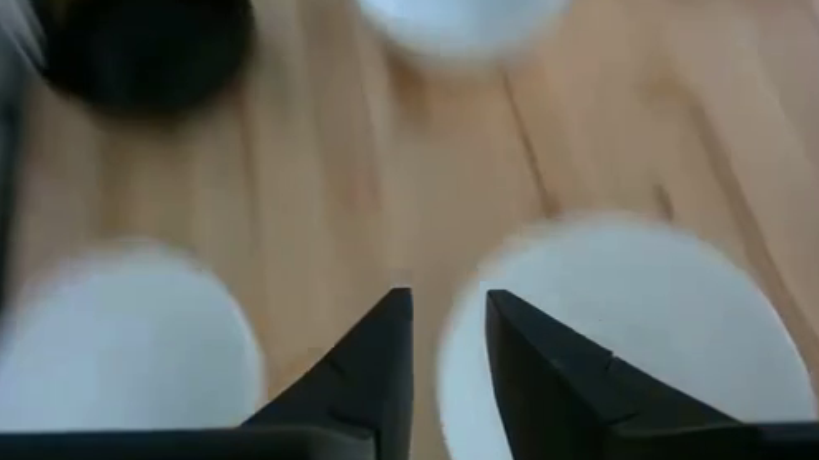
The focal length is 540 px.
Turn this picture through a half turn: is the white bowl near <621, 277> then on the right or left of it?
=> left
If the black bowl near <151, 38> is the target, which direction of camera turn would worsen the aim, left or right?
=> right
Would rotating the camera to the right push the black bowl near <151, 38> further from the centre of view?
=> yes
